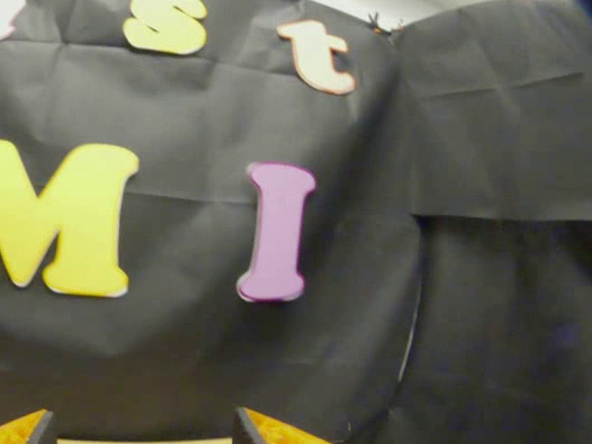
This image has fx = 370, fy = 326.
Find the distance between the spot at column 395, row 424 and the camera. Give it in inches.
Around 33.0 in.
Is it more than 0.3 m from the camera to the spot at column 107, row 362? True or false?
True.
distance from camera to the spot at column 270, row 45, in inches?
31.4 in.
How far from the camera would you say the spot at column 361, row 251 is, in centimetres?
I'd estimate 83.1 cm.
